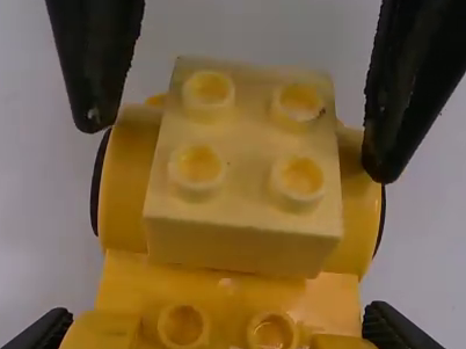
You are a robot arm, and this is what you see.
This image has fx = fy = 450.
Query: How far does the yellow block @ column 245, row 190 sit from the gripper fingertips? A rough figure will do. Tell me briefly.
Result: Straight-line range from the fingertips to the yellow block @ column 245, row 190: 4cm.
